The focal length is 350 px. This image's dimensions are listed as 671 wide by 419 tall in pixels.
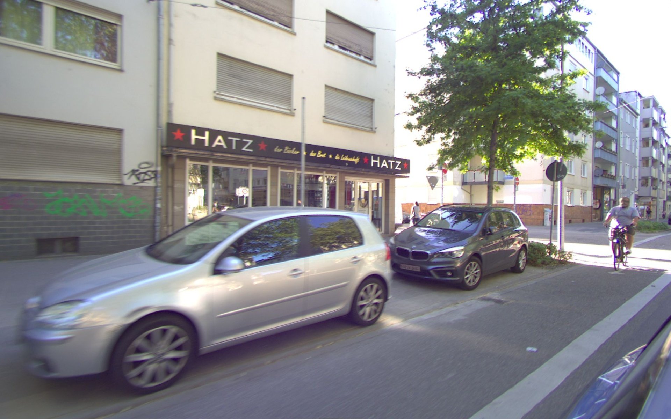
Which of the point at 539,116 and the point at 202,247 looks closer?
the point at 202,247

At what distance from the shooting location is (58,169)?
26.6ft

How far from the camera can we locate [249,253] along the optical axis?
486cm

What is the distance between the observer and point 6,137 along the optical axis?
24.8ft

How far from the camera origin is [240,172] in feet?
46.2

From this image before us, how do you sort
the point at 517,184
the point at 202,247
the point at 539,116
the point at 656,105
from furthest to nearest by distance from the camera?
the point at 656,105 > the point at 517,184 > the point at 539,116 > the point at 202,247

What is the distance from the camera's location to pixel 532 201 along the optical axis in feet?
90.7

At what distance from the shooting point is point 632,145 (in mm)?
45712

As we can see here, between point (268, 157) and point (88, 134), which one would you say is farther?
point (268, 157)

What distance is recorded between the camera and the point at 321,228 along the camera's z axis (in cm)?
506

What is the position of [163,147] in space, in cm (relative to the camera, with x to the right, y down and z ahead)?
(-457, -152, 943)

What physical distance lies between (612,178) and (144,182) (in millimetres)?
45562

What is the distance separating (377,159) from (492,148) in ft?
14.4

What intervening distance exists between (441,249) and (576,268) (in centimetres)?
520

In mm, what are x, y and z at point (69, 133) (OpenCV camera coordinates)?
(-6208, -1636, 8241)

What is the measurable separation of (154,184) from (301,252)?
5920mm

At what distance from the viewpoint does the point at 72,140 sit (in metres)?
8.29

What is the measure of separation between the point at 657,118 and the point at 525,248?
6038 centimetres

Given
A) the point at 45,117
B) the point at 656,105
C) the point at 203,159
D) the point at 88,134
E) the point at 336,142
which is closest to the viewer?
the point at 45,117

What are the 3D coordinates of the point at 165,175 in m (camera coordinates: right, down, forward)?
(-4.54, -0.78, 9.50)

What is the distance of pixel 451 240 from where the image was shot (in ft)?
21.5

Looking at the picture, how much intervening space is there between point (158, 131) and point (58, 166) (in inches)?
91.9

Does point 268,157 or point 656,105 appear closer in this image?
point 268,157
